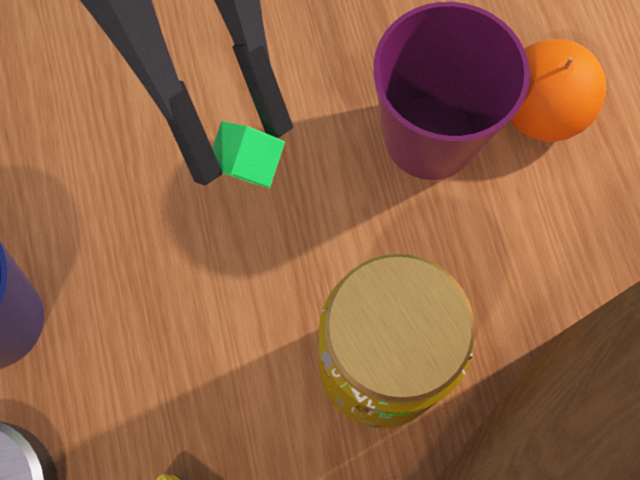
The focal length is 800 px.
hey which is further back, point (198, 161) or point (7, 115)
point (7, 115)
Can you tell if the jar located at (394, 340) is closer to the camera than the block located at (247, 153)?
no
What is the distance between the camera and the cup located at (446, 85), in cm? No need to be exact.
52
